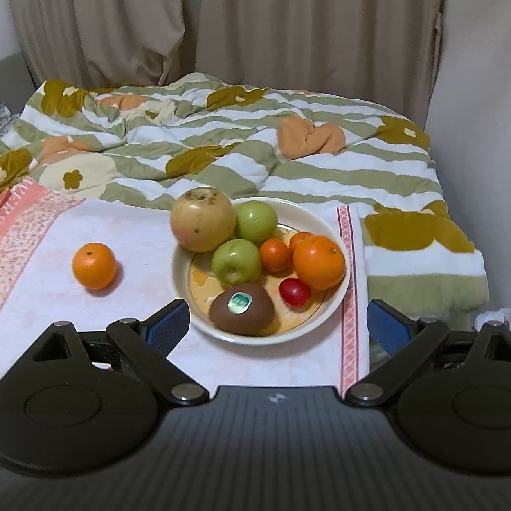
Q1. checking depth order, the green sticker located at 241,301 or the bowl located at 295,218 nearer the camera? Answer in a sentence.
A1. The green sticker is closer to the camera.

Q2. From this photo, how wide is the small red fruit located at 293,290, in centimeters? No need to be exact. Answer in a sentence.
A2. I'd estimate 3 cm.

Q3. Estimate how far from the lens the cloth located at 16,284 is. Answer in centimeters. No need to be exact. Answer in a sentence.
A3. I'd say 32 cm.

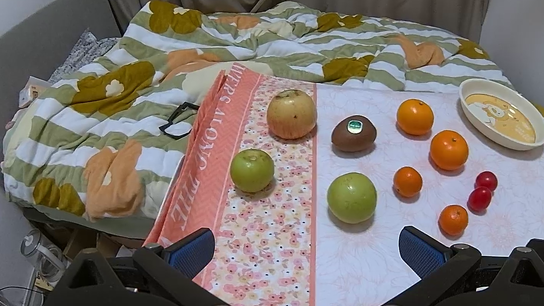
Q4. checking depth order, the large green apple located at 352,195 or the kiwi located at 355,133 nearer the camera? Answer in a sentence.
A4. The large green apple is closer to the camera.

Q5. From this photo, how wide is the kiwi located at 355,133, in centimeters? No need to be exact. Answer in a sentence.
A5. I'd estimate 6 cm.

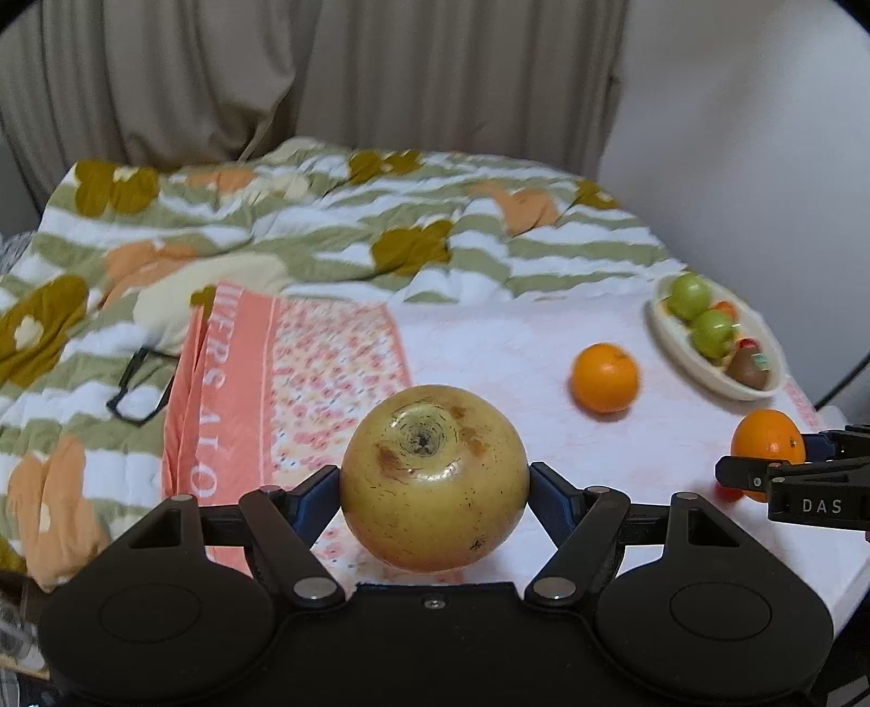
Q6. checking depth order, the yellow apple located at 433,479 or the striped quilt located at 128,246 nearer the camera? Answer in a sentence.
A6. The yellow apple is closer to the camera.

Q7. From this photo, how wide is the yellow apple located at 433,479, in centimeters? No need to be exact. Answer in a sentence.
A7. I'd estimate 6 cm.

